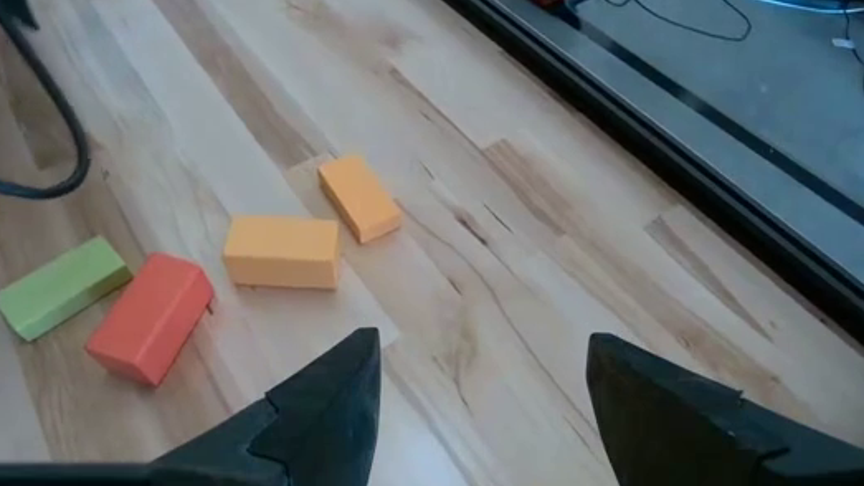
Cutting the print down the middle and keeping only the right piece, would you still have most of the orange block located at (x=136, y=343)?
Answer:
No
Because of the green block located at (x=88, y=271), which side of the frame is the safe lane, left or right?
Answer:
Right
